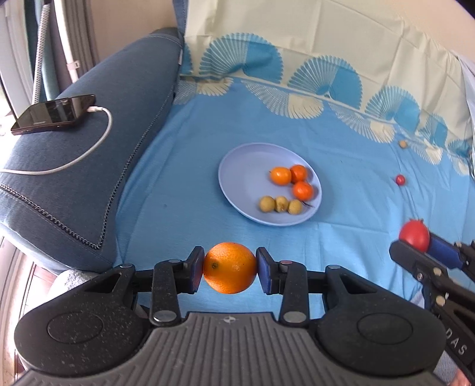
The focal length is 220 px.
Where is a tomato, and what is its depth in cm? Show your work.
Location: (302, 189)
Opposite edges: (303, 181), (303, 201)
Span in pixels = 201 - 181 = 20 px
Actual span ≈ 3.7 cm
Depth = focal length × actual span / span in pixels = 220 × 3.7 / 20 = 40.7 cm
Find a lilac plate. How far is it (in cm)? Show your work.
Location: (243, 172)
Opposite edges: (222, 160), (317, 208)
Span in pixels = √((317 - 222)² + (208 - 160)²) = 106 px
Actual span ≈ 19.7 cm
Depth = focal length × actual span / span in pixels = 220 × 19.7 / 106 = 40.9 cm
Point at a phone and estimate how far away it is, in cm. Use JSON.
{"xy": [58, 114], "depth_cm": 23.3}
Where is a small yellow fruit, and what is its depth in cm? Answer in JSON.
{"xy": [266, 204], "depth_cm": 36.5}
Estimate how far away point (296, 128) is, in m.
0.535
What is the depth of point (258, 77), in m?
0.614
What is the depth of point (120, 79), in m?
0.345
